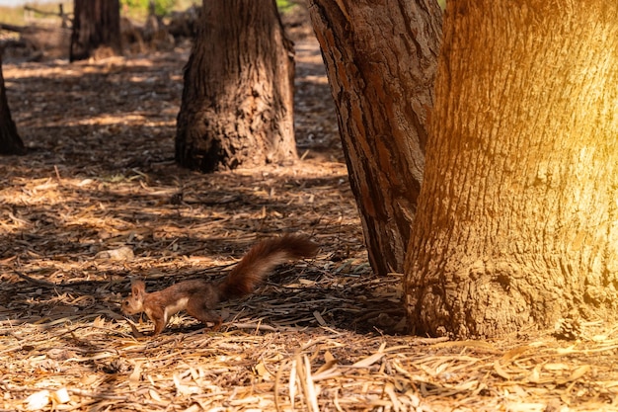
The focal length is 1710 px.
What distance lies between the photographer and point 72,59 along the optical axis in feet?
96.0

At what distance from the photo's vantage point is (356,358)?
264 inches

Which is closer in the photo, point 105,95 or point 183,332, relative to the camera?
point 183,332

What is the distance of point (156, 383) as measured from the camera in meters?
6.64

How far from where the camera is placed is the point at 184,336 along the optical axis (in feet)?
25.8

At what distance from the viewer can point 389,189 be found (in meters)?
8.52

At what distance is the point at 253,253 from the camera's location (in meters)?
8.37

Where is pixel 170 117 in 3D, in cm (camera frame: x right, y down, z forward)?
(-173, -111, 2136)

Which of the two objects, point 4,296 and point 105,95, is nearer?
point 4,296

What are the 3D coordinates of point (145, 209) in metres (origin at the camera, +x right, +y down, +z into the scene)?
(-1.34, 0.03, 14.10)

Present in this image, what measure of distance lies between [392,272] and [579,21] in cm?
293

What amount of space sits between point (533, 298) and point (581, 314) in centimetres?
20

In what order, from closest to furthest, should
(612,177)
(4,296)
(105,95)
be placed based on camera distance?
(612,177)
(4,296)
(105,95)

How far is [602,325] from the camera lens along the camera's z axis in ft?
21.7

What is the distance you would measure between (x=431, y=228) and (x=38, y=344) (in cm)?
205

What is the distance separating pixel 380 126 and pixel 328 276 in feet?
4.46

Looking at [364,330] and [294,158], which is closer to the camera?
[364,330]

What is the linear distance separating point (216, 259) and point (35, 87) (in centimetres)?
1540

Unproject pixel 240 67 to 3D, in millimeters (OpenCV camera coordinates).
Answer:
(-635, -1280, 15883)

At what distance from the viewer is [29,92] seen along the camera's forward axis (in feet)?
82.6

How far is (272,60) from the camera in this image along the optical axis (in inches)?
634

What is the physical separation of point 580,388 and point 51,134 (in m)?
14.6

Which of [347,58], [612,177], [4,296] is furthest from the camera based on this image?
[4,296]
